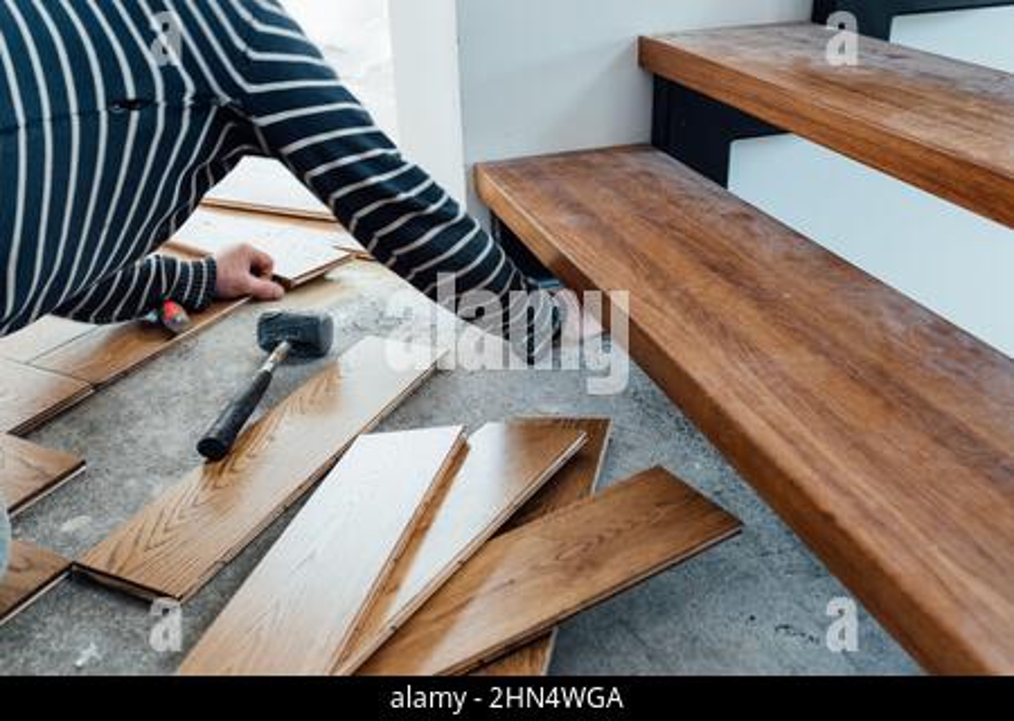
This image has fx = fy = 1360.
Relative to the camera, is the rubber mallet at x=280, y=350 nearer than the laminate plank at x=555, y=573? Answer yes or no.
No
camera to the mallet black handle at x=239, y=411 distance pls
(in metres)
The camera is 1.613 metres from the mallet black handle at x=239, y=411.
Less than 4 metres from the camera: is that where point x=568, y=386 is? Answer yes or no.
Yes
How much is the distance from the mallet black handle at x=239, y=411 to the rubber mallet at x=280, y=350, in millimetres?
Somewhere around 170 millimetres.
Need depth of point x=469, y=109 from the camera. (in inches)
Close to 78.3 inches.
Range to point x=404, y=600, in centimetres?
Roughly 133.1 centimetres from the viewpoint.
